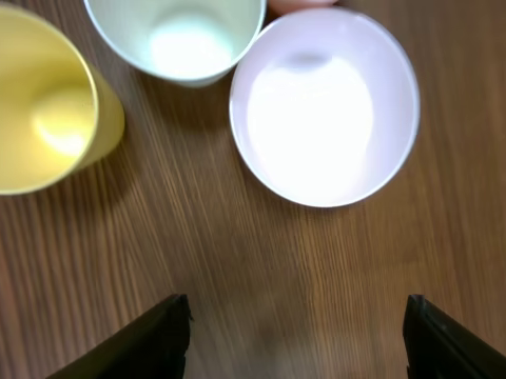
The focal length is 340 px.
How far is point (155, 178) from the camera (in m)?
0.237
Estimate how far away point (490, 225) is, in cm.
30.2
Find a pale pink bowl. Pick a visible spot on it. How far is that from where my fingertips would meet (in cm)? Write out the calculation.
Where the fingertips would meet: at (295, 311), depth ≈ 9.5 cm
Pale pink bowl: at (325, 96), depth ≈ 25.5 cm
Ahead = object depth - fingertip depth = 25.5 - 9.5 = 16.0 cm
Right of the fingertips ≈ 2.1 cm
Down from the fingertips ≈ -10.4 cm
Distance = √(ahead² + right² + down²) = √(16.0² + 2.1² + (-10.4)²) = 19.2 cm
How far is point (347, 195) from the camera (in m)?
0.245
